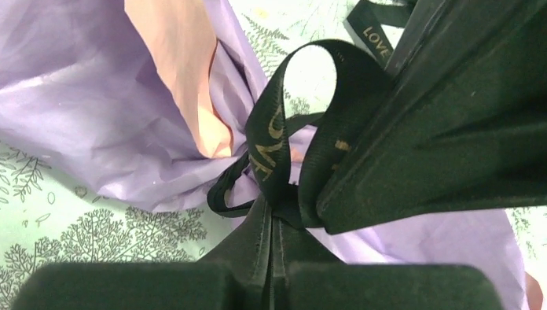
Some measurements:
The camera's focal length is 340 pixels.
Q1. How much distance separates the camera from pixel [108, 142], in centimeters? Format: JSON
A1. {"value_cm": 17.1}

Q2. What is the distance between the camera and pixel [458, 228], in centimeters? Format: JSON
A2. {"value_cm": 20.7}

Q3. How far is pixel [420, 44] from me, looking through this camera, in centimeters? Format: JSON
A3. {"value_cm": 7.8}

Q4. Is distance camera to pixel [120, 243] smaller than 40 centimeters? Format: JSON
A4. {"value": true}

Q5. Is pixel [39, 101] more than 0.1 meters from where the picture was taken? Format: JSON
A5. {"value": true}

